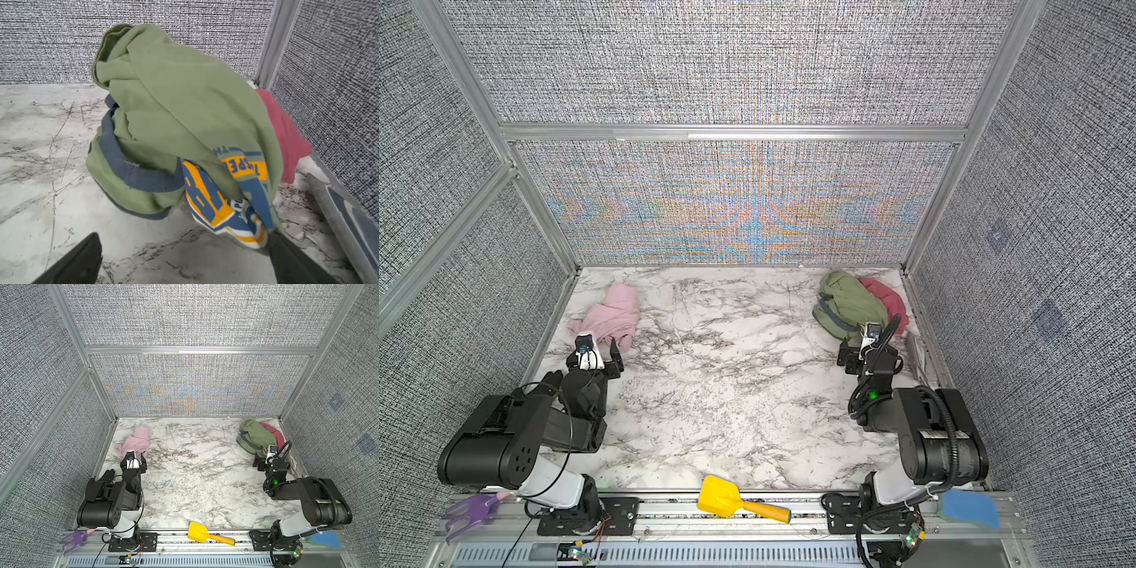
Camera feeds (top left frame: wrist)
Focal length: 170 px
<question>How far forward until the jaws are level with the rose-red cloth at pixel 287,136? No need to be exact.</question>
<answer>Still 11 cm.</answer>
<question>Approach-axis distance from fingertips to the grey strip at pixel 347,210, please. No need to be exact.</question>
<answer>Around 7 cm forward.</answer>
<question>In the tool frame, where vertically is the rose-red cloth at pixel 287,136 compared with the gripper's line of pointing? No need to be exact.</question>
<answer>The rose-red cloth at pixel 287,136 is 1 cm up.</answer>
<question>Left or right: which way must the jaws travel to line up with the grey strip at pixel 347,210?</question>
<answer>Pretty sure it's right.</answer>
